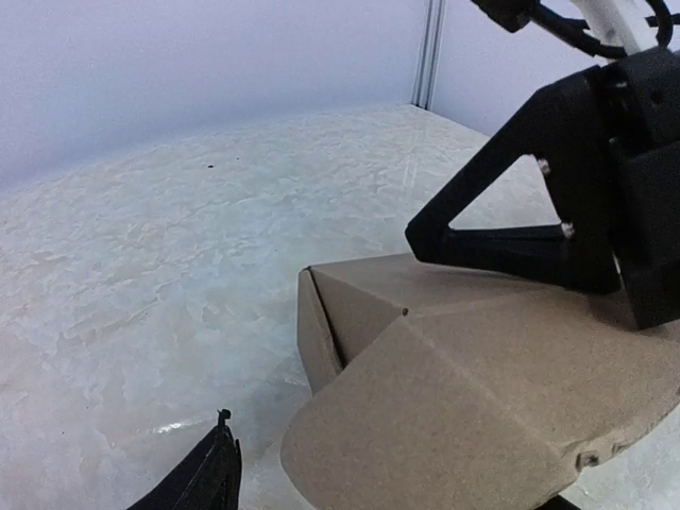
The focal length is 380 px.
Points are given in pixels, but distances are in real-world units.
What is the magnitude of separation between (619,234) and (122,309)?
0.278 metres

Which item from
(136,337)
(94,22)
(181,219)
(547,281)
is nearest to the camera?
(547,281)

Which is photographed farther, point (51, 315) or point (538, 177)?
point (538, 177)

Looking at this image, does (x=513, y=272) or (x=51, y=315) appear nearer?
(x=513, y=272)

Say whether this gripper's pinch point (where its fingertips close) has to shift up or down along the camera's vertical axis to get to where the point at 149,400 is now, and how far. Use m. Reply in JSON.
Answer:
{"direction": "down", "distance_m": 0.031}

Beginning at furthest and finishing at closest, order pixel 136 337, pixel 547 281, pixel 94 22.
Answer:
pixel 94 22
pixel 136 337
pixel 547 281

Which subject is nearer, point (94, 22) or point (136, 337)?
point (136, 337)

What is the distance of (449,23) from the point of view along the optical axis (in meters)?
0.649

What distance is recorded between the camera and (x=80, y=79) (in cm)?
38.3

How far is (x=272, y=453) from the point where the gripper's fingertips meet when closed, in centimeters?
9.5

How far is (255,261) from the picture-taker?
287 mm

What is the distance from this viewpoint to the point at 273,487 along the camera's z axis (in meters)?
0.153

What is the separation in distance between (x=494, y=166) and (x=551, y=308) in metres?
0.046

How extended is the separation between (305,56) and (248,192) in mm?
339

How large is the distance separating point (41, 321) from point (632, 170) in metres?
0.327

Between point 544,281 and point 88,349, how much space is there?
25.4cm

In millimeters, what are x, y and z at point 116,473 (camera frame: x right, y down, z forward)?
(-114, 110, 144)

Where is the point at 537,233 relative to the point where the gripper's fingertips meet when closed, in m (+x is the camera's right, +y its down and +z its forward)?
(0.064, -0.058, 0.020)

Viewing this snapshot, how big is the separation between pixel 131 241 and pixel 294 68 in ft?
1.393

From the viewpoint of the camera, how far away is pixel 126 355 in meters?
0.204

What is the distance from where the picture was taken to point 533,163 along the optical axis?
1.713 feet

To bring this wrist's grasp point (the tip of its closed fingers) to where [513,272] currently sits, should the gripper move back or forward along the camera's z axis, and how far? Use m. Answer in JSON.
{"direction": "forward", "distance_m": 0.021}

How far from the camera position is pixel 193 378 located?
7.80 inches

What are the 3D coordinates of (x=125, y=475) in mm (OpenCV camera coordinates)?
(-108, 110, 145)

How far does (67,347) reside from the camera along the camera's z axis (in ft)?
0.655

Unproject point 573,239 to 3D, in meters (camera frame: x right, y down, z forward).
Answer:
(0.068, -0.005, 0.096)

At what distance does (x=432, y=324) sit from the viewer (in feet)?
0.280
